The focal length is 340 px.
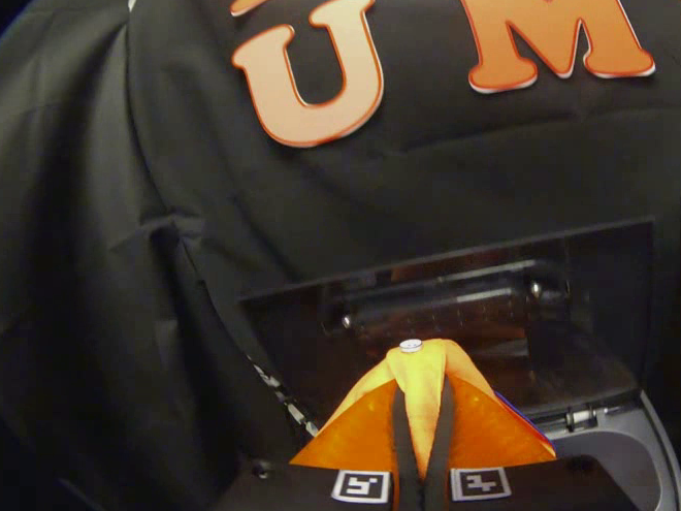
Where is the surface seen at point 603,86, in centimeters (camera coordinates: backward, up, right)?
(-41.5, 37.6, 47.1)

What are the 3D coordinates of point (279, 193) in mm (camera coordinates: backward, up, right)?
(-757, 159, -145)

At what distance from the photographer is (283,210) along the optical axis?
2.536ft

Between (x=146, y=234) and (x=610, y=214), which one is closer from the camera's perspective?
(x=610, y=214)

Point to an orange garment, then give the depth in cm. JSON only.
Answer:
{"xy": [479, 438], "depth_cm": 8.6}

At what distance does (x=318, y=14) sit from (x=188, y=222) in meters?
0.637

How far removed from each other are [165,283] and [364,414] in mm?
841

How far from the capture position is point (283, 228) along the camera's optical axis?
79.5 centimetres

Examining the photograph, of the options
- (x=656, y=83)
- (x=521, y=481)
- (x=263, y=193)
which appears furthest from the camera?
(x=263, y=193)

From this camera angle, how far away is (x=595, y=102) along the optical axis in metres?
0.437

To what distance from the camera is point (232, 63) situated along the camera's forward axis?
65.7 centimetres

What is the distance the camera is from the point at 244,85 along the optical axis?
2.211ft

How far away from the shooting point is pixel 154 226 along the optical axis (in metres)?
0.807

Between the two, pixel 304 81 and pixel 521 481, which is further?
pixel 304 81

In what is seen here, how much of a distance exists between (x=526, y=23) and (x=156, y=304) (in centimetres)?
109.6

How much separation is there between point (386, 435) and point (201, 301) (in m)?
0.872

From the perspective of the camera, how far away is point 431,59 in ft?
1.695

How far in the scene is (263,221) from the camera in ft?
2.641

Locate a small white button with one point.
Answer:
(411, 346)
